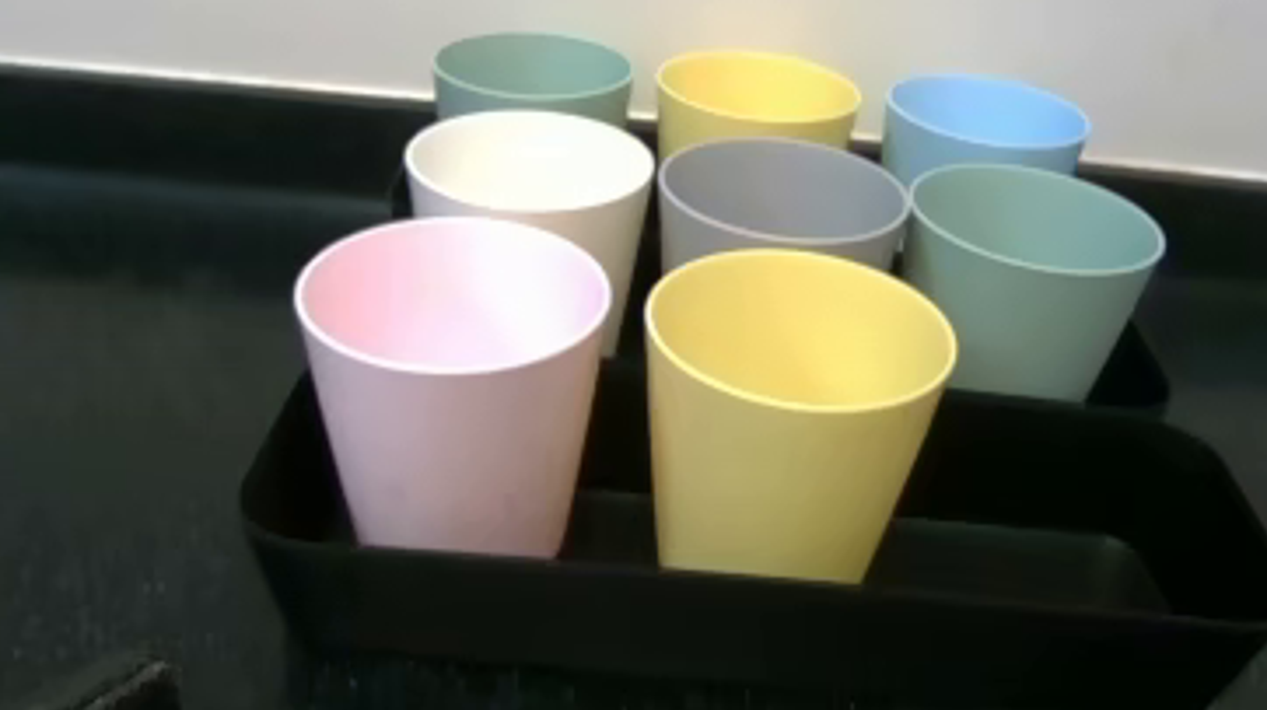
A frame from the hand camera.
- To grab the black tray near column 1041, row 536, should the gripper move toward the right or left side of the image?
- Right.
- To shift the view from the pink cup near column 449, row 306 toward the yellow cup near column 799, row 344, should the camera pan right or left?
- Right.
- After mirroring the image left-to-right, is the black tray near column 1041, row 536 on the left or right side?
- Left.
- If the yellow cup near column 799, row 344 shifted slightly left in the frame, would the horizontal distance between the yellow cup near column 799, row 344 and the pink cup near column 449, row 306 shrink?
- Yes.
